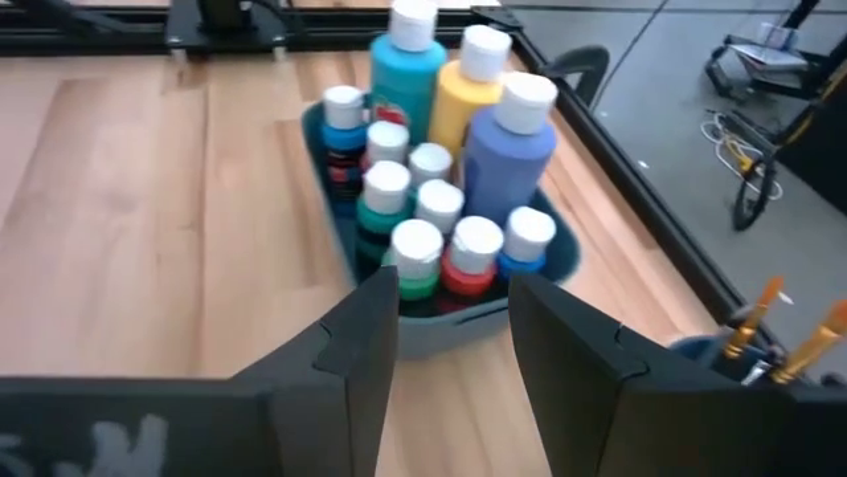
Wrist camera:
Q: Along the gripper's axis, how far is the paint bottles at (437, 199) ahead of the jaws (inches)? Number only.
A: 5.8
